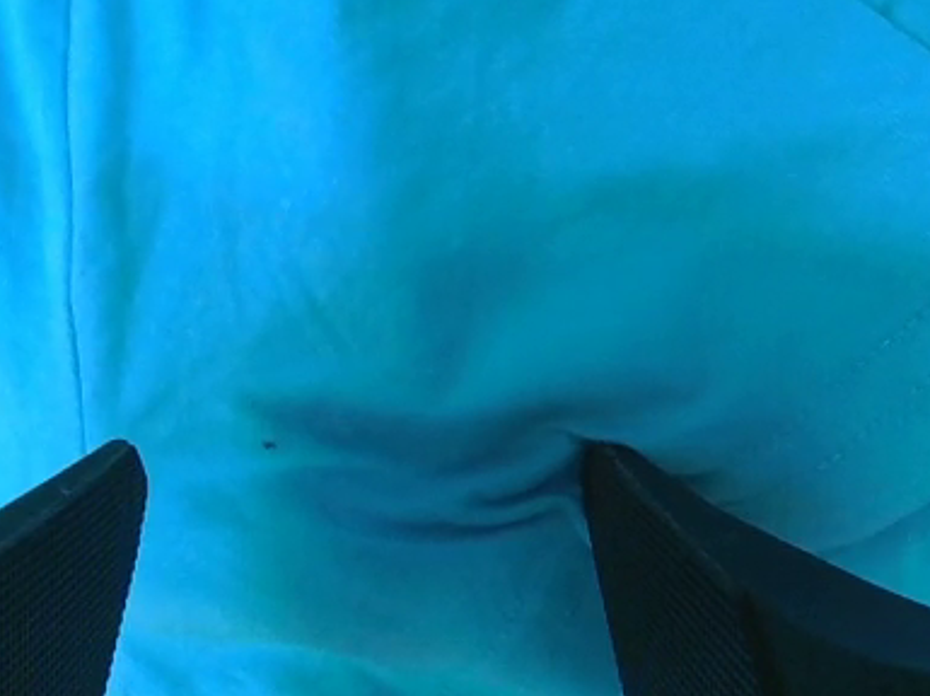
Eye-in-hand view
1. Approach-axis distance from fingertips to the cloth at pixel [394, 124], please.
roughly 0.035 m
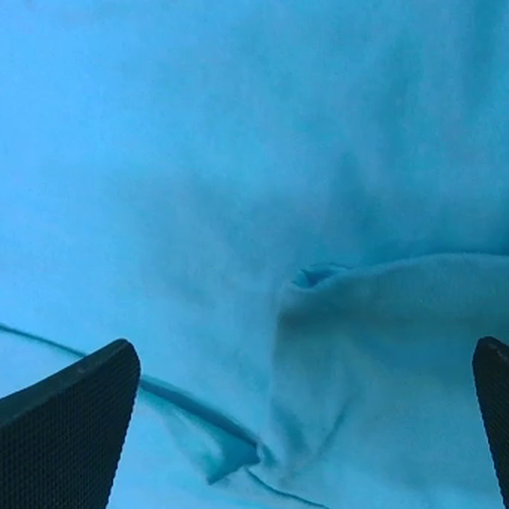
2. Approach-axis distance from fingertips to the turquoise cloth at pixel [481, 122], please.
roughly 0.038 m
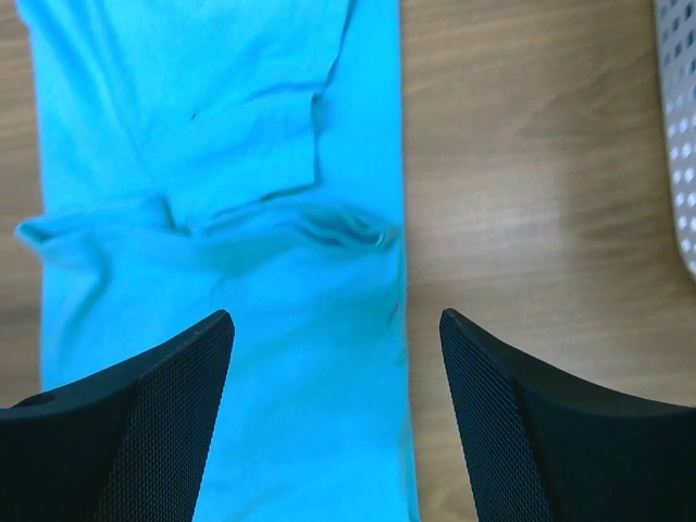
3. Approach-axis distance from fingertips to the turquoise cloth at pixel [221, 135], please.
roughly 0.129 m
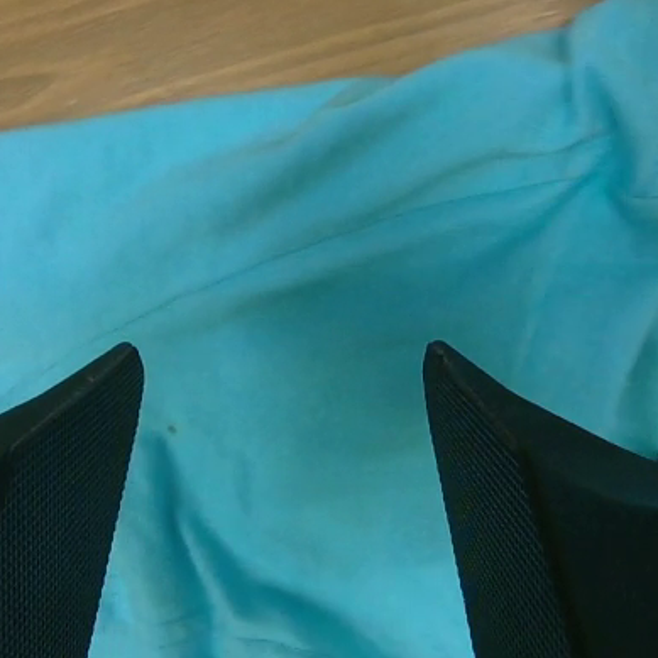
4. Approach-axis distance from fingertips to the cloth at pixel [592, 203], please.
roughly 0.044 m
